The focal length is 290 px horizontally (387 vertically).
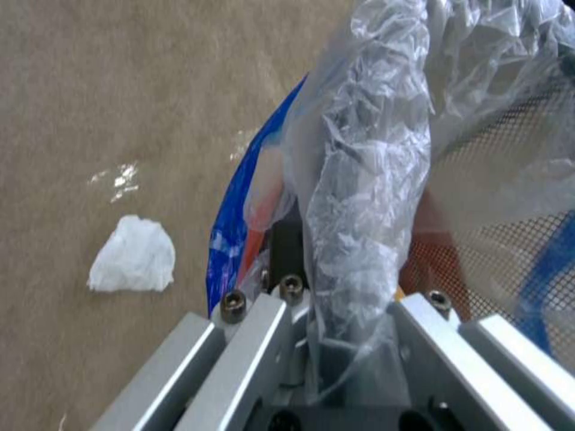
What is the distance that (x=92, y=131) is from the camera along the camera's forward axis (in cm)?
47.3

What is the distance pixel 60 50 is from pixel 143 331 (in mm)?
386

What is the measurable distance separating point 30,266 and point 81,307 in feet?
0.248

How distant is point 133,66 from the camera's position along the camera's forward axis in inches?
21.39

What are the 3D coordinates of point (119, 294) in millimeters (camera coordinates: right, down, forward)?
(-242, 86, 416)

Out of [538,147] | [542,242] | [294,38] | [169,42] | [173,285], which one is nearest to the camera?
[538,147]

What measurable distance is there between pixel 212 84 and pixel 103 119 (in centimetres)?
21.1

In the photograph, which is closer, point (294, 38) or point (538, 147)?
point (538, 147)

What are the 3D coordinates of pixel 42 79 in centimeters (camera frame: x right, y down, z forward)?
(-39.5, -16.2, 46.5)

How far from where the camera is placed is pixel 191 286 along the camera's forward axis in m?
0.463

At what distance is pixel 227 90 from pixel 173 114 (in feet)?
0.414

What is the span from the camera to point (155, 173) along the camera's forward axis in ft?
1.628

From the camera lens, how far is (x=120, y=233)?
16.19 inches

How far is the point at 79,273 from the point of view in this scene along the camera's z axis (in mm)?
404

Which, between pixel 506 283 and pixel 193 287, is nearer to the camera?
pixel 506 283

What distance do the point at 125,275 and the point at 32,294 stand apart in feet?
0.356

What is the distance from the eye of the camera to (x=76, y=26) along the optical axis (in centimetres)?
52.0

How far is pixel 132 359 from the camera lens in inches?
15.69

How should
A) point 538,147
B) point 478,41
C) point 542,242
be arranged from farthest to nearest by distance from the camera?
point 542,242
point 538,147
point 478,41

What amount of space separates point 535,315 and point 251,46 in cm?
65.5

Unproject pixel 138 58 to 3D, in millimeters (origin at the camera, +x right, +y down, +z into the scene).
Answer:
(-285, -221, 553)

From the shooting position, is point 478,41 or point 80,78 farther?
point 80,78

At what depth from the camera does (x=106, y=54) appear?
20.75 inches
